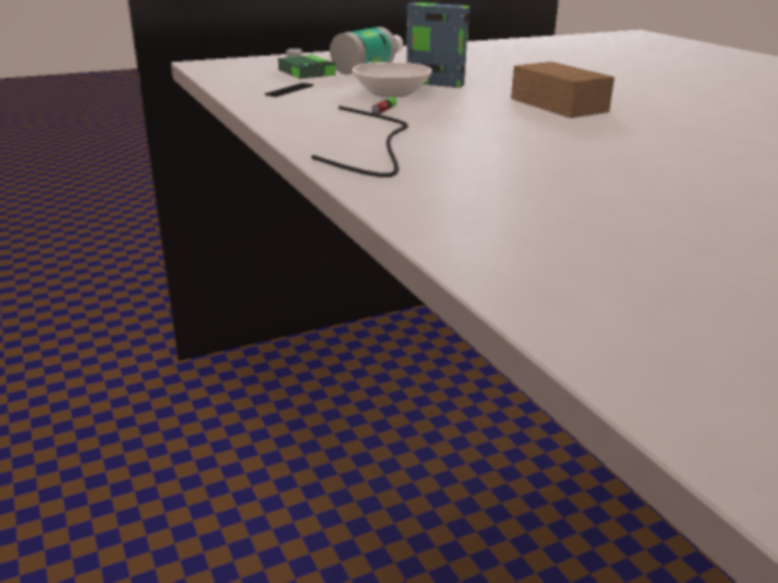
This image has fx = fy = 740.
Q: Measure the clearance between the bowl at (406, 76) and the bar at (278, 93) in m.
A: 0.074
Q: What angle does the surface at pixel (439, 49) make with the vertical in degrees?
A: 0
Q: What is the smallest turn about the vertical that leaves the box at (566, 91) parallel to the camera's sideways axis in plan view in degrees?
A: 59
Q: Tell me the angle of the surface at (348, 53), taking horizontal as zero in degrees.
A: 90
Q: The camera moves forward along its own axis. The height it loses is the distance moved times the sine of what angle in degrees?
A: 27
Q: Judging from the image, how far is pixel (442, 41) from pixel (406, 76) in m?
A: 0.075
